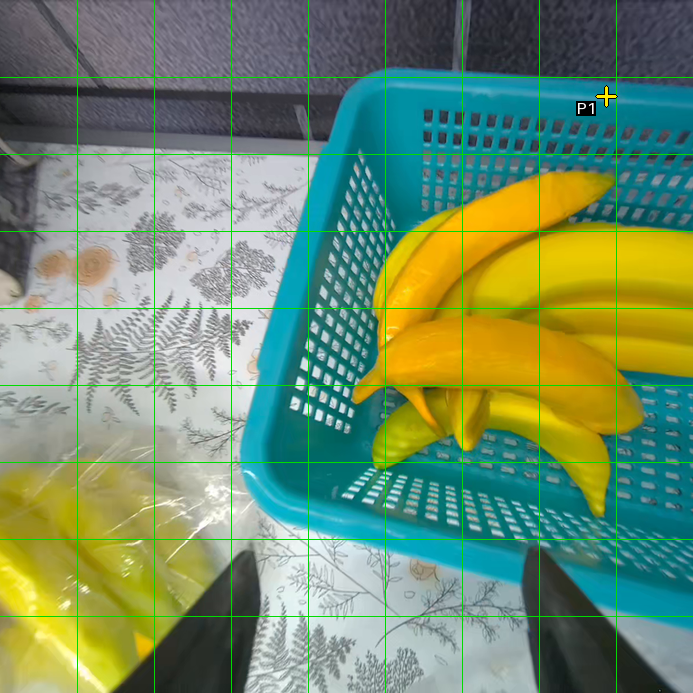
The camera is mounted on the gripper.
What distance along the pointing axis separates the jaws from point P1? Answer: about 211 millimetres
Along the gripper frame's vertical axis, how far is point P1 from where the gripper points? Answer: 111 millimetres up
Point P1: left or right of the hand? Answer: right
